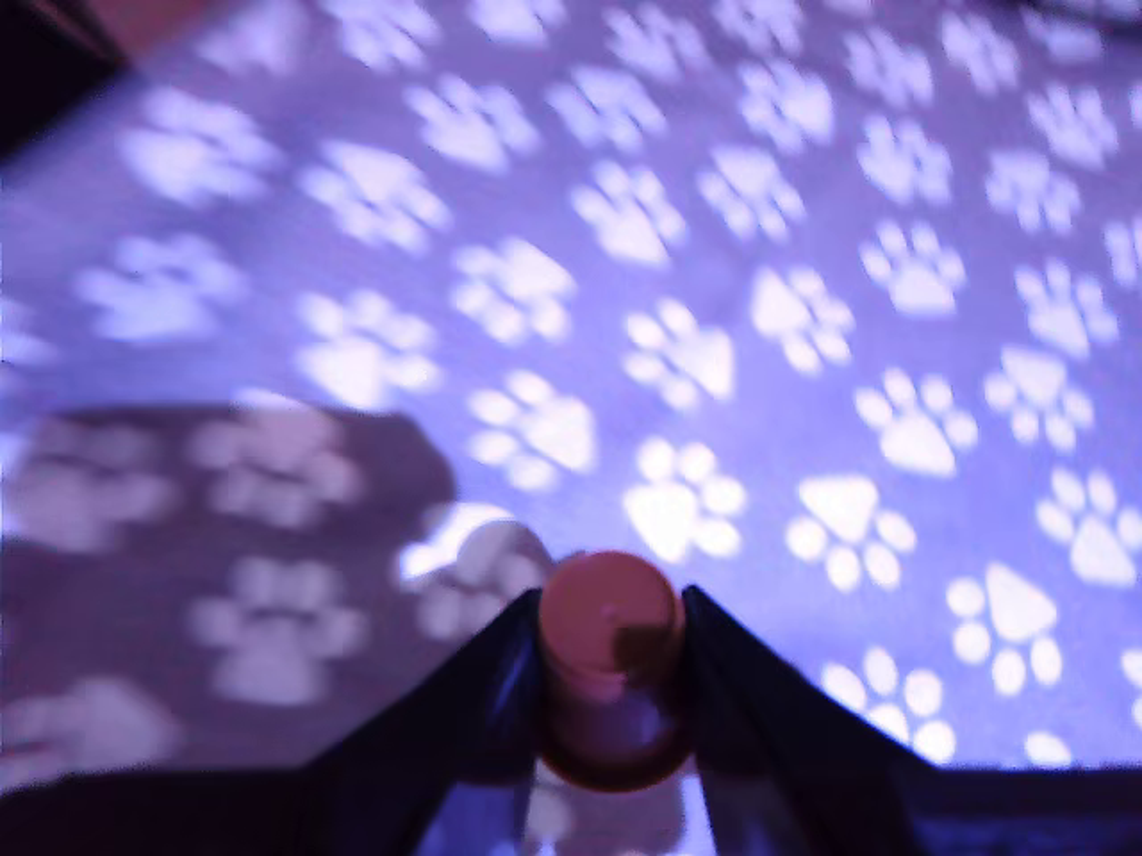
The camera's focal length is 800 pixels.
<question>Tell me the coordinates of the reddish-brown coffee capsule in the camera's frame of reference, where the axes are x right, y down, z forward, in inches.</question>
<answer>(0.2, 1.0, 4.1)</answer>
